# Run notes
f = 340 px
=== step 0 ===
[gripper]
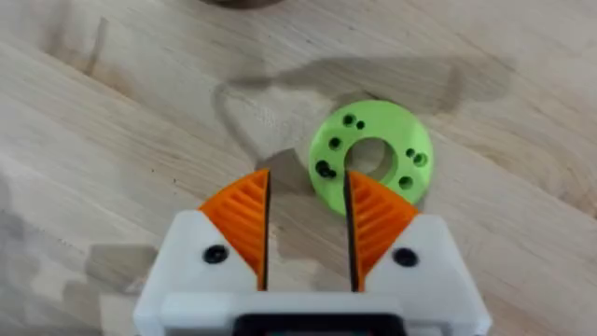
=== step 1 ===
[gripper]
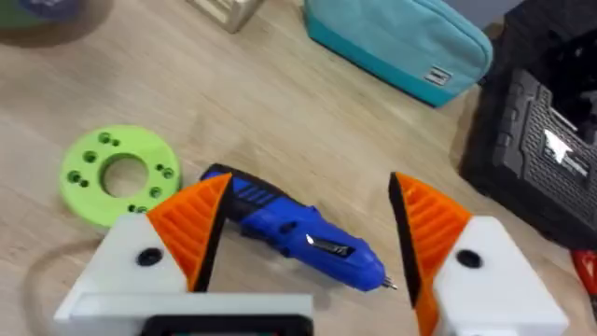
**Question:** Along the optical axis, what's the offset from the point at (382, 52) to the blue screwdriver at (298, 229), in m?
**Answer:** -0.085

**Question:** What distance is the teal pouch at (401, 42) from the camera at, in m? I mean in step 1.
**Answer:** 0.384

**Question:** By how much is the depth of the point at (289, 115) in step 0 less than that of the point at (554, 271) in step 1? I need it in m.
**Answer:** 0.221

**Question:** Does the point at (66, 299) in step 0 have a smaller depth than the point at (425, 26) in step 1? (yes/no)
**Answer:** yes

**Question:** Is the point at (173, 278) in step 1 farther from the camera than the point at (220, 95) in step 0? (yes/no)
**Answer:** no

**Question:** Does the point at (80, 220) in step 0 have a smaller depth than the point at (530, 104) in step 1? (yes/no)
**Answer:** yes

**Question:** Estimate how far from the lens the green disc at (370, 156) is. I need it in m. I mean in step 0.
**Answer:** 0.258

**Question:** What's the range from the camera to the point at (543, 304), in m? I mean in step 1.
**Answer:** 0.102

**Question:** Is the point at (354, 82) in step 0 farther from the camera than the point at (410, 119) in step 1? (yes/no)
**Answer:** no

